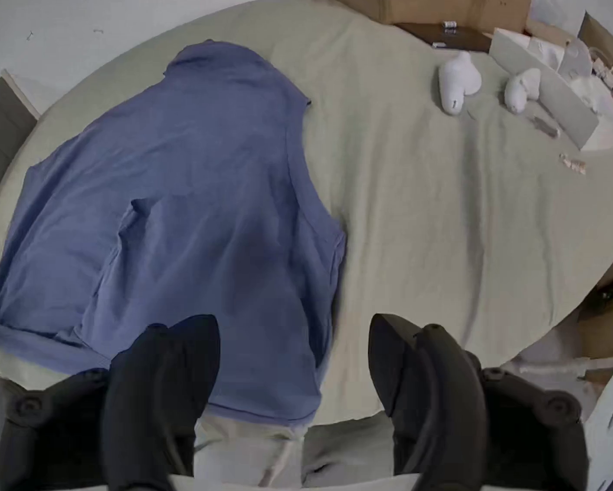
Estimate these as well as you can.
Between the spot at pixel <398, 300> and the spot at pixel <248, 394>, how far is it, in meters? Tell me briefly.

Going straight from the spot at pixel <248, 394> to the spot at pixel <398, 300> covers 0.12 m.

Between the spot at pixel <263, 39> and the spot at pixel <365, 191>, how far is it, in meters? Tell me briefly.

Going straight from the spot at pixel <365, 191> to the spot at pixel <263, 39> covers 0.42 m.

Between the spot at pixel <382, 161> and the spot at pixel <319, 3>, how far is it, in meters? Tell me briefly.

Going straight from the spot at pixel <319, 3> to the spot at pixel <382, 161> covers 0.69 m.

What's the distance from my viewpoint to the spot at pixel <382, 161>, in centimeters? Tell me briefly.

In this image, the depth of the spot at pixel <382, 161> is roughly 22 cm.

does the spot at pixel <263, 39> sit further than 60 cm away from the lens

No.

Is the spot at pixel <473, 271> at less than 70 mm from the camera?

No.

